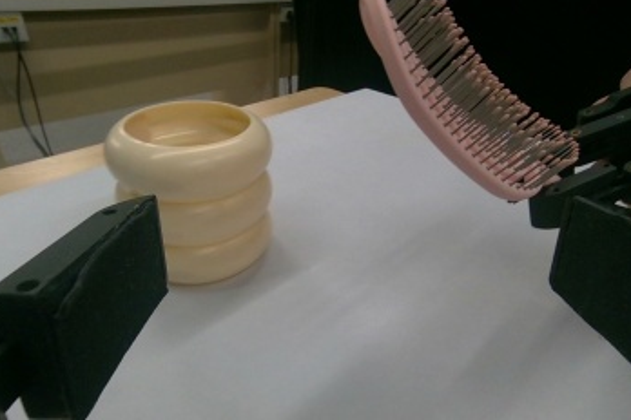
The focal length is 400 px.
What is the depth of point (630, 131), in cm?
21.0
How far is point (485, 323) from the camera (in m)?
0.255
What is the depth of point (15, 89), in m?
1.247
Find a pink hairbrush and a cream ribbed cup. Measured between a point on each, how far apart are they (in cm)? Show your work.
Pink hairbrush: pixel (503, 143), depth ≈ 16.1 cm
Cream ribbed cup: pixel (218, 158), depth ≈ 22.3 cm
Difference across the image ≈ 13.2 cm
Depth difference = 22.3 - 16.1 = 6.2 cm
Total distance = √(difference across the image² + depth difference²) = √(13.2² + 6.2²) = 14.6 cm
